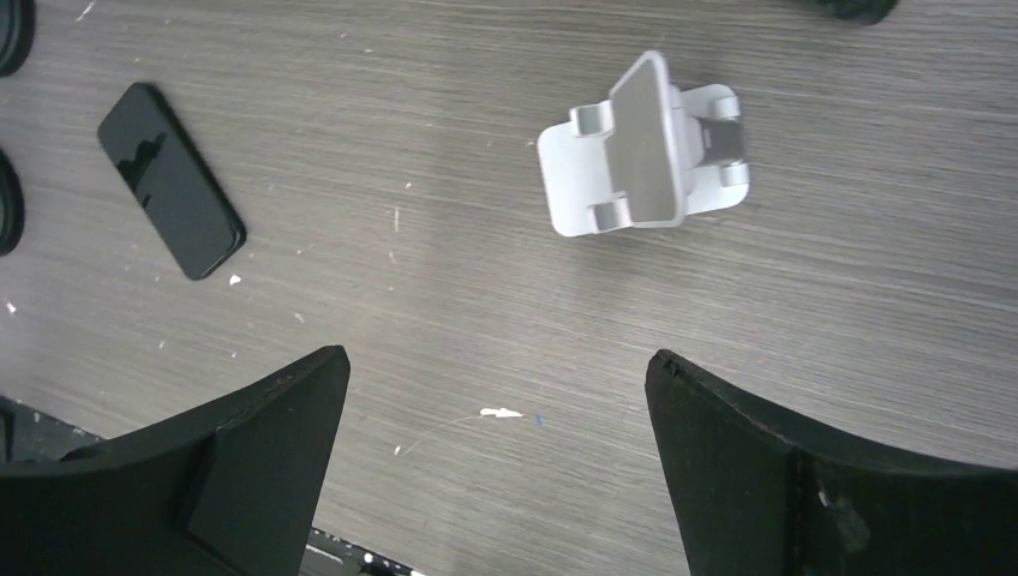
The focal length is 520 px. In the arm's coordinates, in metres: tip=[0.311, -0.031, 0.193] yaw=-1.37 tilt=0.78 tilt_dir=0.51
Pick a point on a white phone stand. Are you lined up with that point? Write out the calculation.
White phone stand: at (645, 167)
Going straight down, the gripper lands at: (580, 282)
Gap right in the picture ≈ 0.039 m
Gap up in the picture ≈ 0.060 m
Picture right, in the arm's axes = (cos(yaw), sin(yaw)) = (cos(-1.37), sin(-1.37)) = (0.199, -0.980)
Picture up, in the arm's axes = (-sin(yaw), cos(yaw)) = (0.980, 0.199)
Move = gap right · picture right + gap up · picture up = 0.039 · (0.199, -0.980) + 0.060 · (0.980, 0.199) = (0.067, -0.026) m
Target = tip + move = (0.311, -0.031) + (0.067, -0.026) = (0.378, -0.057) m
Distance to move = √(0.067² + (-0.026)²) = 0.072 m
Lined up (within 0.02 m)? 0.072 ≥ 0.02, so no
